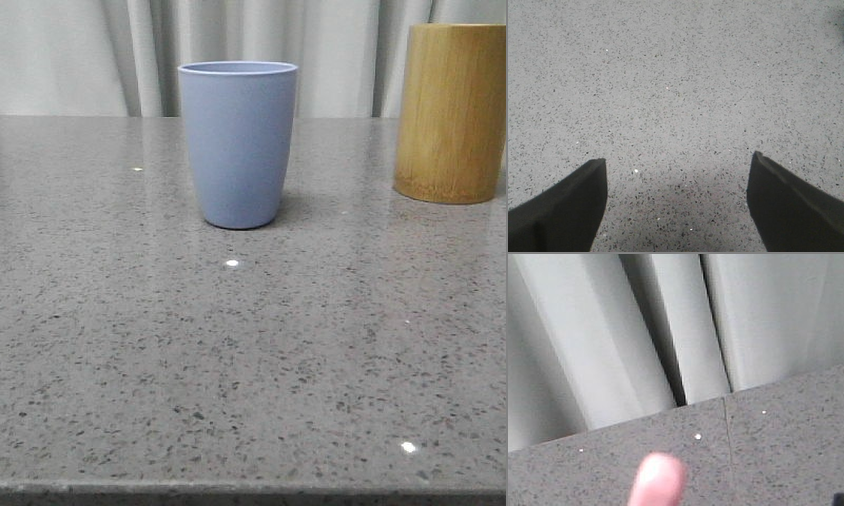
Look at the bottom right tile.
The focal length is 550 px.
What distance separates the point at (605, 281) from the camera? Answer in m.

It's roughly 0.441m from the lens.

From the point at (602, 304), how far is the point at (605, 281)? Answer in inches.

My estimate is 0.8in.

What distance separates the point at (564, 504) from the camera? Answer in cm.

Estimated at 42.6cm.

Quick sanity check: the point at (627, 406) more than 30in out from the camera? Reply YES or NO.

NO

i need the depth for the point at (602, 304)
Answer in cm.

44.7cm or so.

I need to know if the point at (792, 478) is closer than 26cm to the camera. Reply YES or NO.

NO

